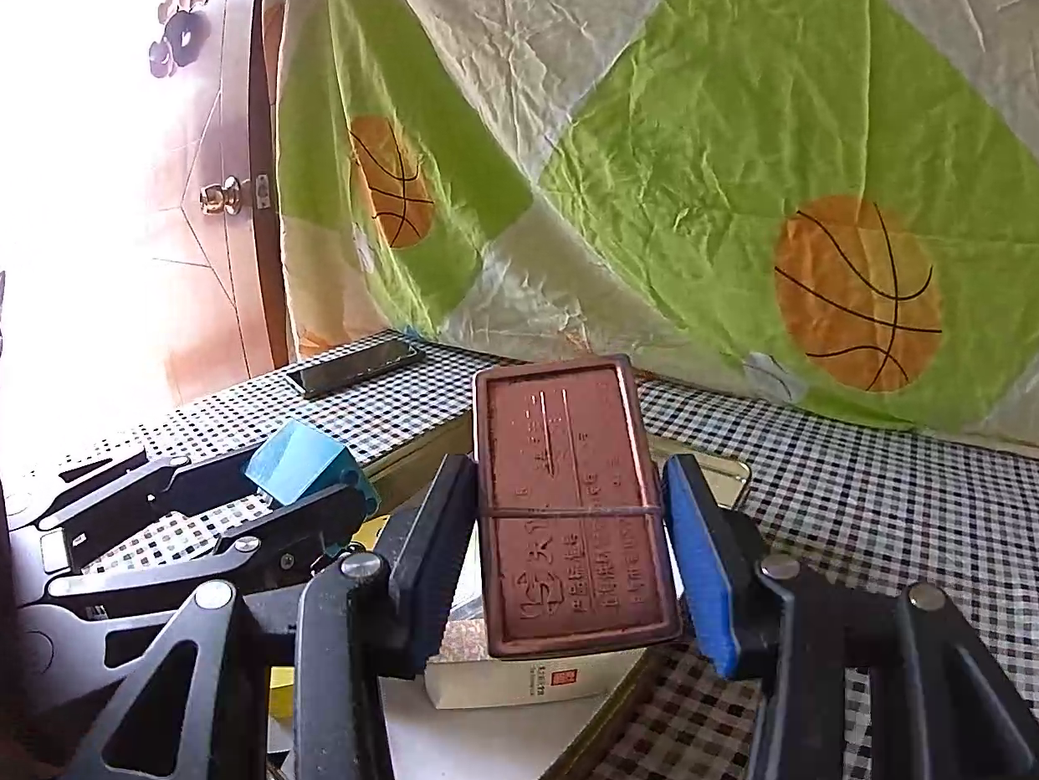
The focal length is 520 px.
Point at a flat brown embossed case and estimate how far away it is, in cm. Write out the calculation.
Pixel: (575, 502)
Edges: (480, 518), (660, 499)
Apparent size = sqrt((660 - 480)**2 + (518 - 499)**2) = 181 px
Real size ~ 4.1 cm
Depth = focal length * real size / apparent size = 520 * 4.1 / 181 = 11.8 cm
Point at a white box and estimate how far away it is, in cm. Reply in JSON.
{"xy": [527, 679], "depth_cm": 16.9}
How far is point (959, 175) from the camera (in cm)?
29.8
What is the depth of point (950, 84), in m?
0.279
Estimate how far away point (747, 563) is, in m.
0.077
